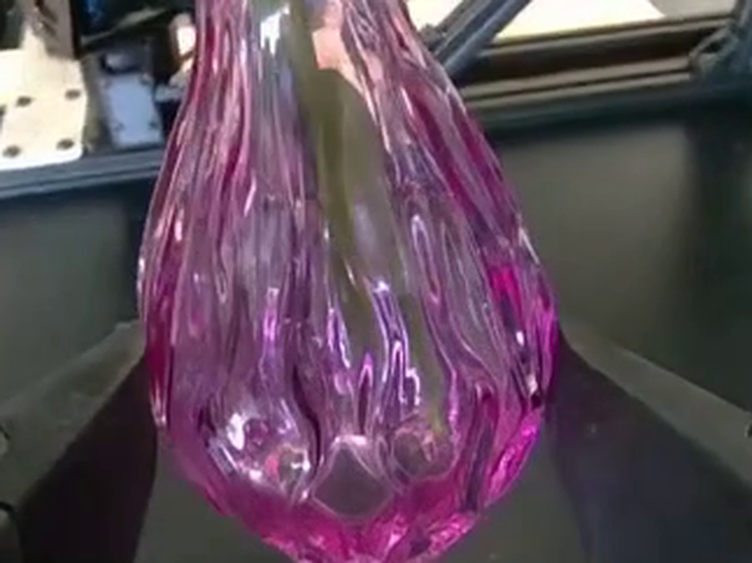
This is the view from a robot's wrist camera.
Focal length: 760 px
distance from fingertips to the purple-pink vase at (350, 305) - 0.019 meters
